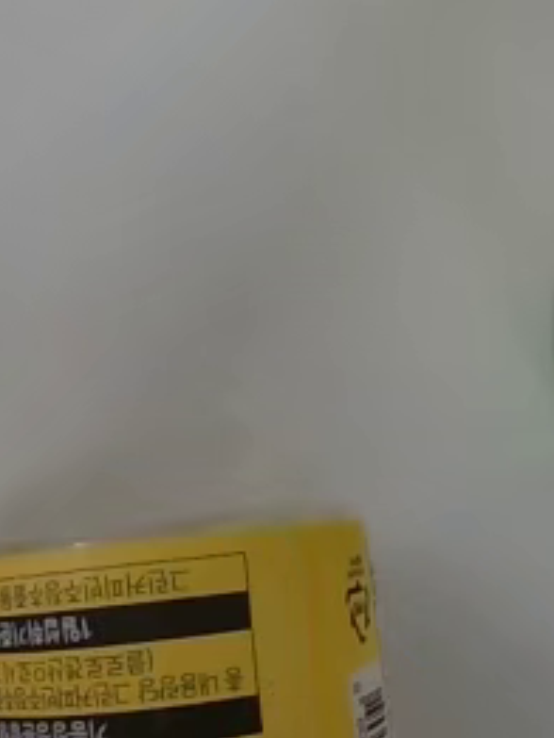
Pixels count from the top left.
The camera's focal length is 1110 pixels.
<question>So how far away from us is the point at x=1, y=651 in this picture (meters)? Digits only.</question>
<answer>0.139</answer>
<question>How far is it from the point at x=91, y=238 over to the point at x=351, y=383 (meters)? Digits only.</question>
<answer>0.055</answer>
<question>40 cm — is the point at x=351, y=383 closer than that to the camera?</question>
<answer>yep</answer>
